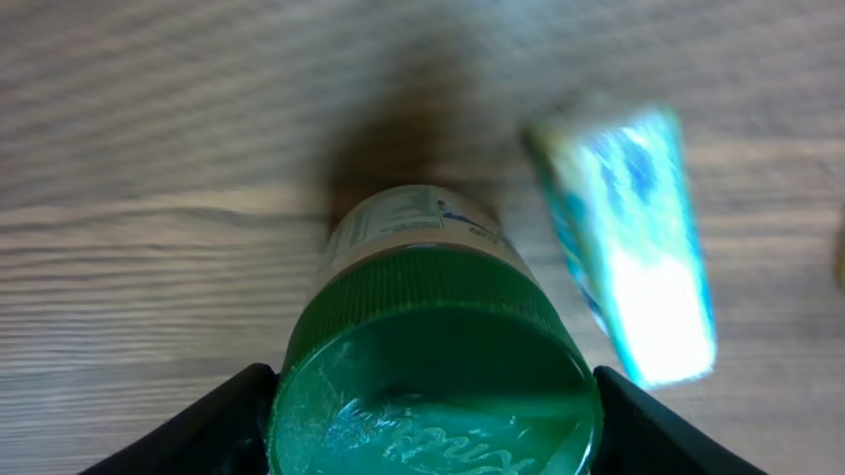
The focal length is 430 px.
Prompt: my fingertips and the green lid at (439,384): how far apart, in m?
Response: 0.022 m from the fingertips.

